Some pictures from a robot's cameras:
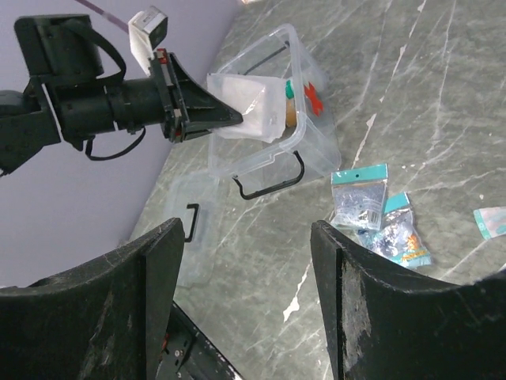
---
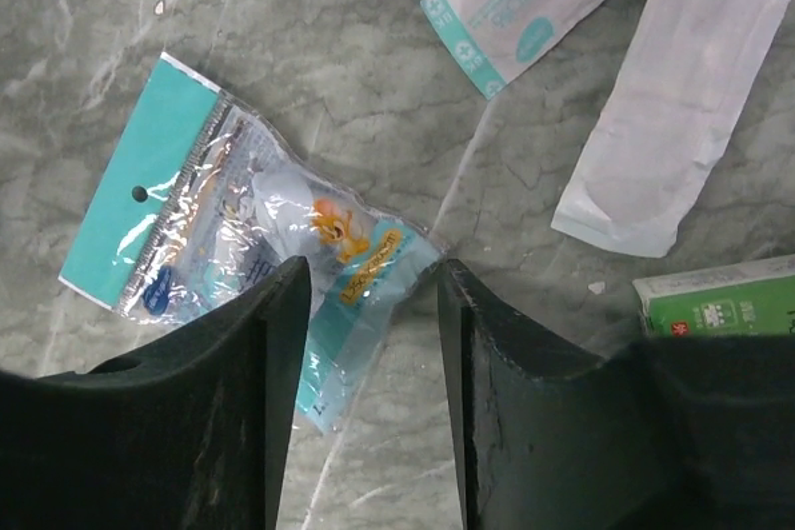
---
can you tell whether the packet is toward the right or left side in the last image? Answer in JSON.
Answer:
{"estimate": "left"}
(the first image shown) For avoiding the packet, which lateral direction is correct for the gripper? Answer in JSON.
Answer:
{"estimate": "left"}
